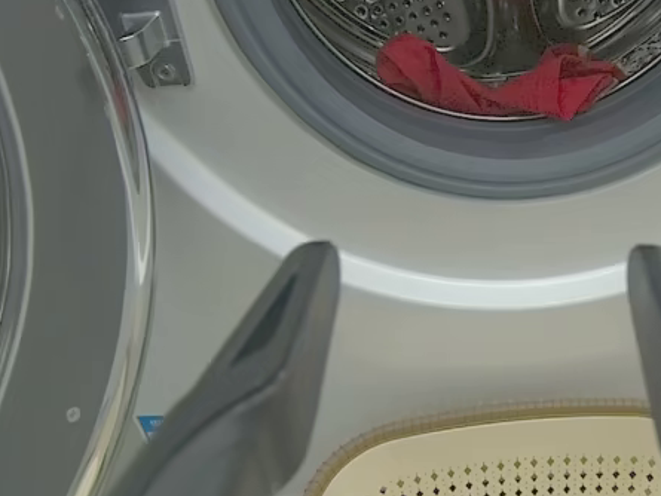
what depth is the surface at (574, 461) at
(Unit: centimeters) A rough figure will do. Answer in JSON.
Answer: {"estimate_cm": 47}
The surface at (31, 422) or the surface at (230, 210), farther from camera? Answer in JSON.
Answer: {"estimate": "surface at (230, 210)"}
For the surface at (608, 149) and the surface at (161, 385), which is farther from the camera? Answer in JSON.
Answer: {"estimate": "surface at (161, 385)"}
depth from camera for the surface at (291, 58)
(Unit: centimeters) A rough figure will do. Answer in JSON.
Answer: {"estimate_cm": 37}
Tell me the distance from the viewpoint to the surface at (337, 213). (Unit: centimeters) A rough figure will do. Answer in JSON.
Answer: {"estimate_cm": 44}
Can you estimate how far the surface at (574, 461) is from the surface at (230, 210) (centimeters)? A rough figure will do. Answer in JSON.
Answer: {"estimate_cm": 27}
